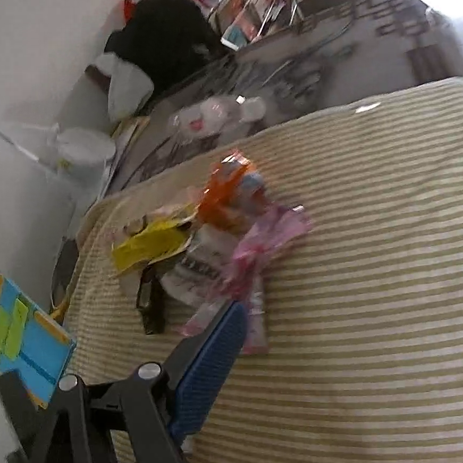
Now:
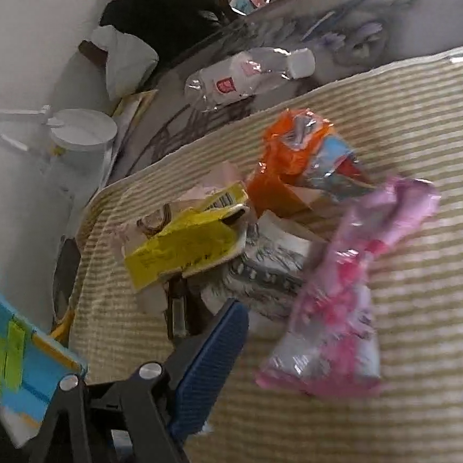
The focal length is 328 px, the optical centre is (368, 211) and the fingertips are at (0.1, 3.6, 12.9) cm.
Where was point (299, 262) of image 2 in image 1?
[221, 259]
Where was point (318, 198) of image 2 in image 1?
[238, 216]
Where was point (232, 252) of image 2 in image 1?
[180, 249]
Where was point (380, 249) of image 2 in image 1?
[262, 251]
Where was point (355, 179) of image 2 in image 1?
[261, 204]
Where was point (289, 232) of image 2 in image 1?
[217, 238]
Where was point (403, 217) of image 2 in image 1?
[281, 232]
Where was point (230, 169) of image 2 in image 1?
[193, 192]
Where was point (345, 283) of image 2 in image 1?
[240, 273]
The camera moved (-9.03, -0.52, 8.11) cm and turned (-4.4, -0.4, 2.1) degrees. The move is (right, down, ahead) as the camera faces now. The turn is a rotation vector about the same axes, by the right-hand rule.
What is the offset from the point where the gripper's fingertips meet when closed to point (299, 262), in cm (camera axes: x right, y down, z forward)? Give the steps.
Same point in image 1: (221, 259)
Lens distortion: too large to triangulate
Depth by eye ≈ 20.0 cm
Right of the camera ≈ -4.4 cm
Down from the camera ≈ 3.2 cm
Offset = (right, down, depth) − fingertips = (-4.4, 3.2, 20.0) − (0.1, 3.6, 12.9) = (-4.5, -0.4, 7.1) cm
Between the fingers? no
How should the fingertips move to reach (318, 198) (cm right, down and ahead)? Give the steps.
Same point in image 1: (238, 216)
Lens distortion: too large to triangulate
Depth by eye ≈ 21.8 cm
Right of the camera = (x − centre x) × depth / focal length = (318 − 368) × 21.8 / 328 = -3.3 cm
Down from the camera = (y − centre y) × depth / focal length = (198 − 211) × 21.8 / 328 = -0.9 cm
Offset = (right, down, depth) − fingertips = (-3.3, -0.9, 21.8) − (0.1, 3.6, 12.9) = (-3.4, -4.5, 8.9) cm
Between the fingers? no
